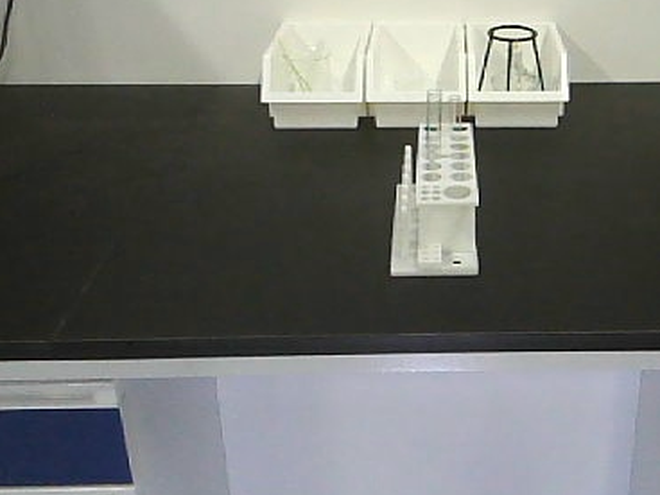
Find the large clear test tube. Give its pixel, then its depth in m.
(433, 108), 1.350 m
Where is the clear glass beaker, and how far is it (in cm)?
(311, 60), 149.7 cm
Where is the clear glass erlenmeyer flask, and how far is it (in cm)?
(510, 65), 146.0 cm
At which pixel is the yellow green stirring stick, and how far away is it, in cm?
(295, 69), 143.5 cm
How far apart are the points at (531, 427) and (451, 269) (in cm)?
53.8
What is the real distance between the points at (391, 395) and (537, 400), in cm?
23.1
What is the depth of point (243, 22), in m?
1.52
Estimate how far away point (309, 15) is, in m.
1.51
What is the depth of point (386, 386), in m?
1.38
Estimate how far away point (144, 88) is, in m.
1.56
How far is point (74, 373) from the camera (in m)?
0.94
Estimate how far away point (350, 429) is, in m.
1.42
